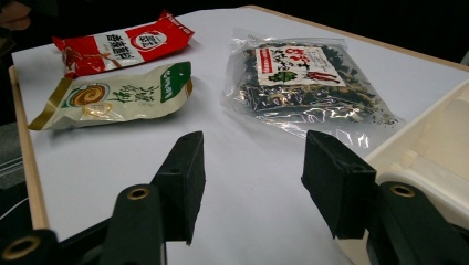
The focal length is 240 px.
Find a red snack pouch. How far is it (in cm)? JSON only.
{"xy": [120, 49], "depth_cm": 41.1}
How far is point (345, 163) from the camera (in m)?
0.073
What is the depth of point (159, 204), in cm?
6.1
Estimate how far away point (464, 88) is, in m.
0.212
